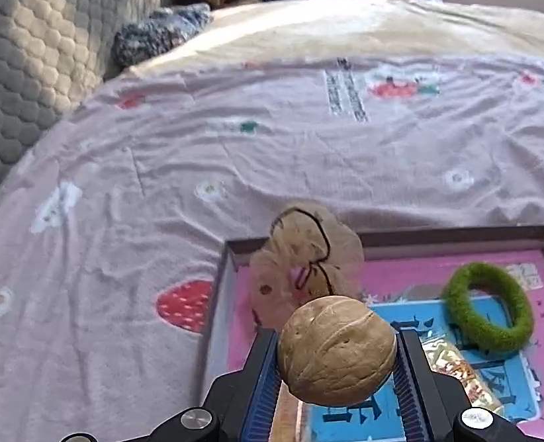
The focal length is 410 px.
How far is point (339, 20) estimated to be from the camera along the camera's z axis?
1.058 metres

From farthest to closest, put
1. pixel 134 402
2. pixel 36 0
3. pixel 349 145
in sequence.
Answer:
pixel 36 0, pixel 349 145, pixel 134 402

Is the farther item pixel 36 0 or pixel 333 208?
pixel 36 0

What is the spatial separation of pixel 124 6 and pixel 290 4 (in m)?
0.576

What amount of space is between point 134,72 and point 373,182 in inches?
29.14

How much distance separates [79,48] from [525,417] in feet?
3.535

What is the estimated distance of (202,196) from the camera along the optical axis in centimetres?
44.5

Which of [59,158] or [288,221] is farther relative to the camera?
[59,158]

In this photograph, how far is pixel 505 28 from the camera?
0.950 m

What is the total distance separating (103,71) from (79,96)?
5.11 inches

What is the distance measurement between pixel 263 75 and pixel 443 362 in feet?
1.952

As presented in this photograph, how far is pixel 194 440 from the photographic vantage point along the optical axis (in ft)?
0.241

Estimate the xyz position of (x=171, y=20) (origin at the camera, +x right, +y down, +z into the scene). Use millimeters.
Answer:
(-317, -589, 1088)

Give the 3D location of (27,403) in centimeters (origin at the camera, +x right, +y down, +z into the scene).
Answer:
(-21.4, 14.7, 27.7)

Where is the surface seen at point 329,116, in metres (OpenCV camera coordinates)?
(0.077, -0.145, 0.552)

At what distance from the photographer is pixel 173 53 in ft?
3.220

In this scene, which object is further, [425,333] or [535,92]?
[535,92]

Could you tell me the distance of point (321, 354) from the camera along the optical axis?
0.100m

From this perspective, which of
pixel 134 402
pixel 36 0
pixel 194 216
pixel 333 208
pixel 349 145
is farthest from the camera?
pixel 36 0

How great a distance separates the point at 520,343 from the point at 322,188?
253 mm

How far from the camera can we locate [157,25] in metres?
1.043

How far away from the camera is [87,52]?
897 millimetres

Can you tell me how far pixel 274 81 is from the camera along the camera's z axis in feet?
2.210
